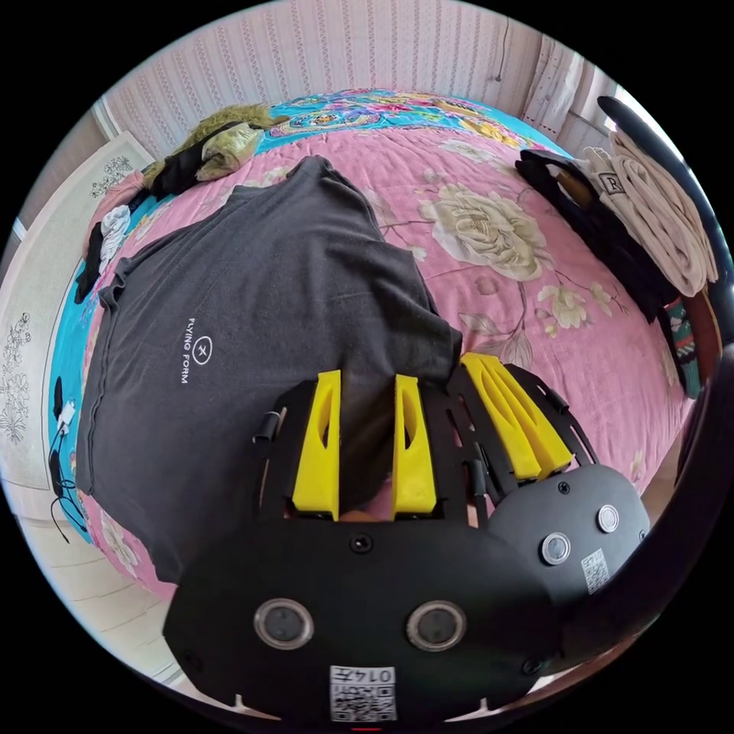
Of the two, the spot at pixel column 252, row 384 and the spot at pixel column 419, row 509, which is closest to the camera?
spot at pixel column 419, row 509
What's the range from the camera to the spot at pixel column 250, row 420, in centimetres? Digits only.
15.2
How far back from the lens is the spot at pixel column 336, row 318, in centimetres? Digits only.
18.0
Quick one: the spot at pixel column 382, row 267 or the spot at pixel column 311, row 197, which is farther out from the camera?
spot at pixel column 311, row 197
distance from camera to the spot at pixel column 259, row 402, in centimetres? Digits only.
15.7
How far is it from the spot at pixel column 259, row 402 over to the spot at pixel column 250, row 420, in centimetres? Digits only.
1.6
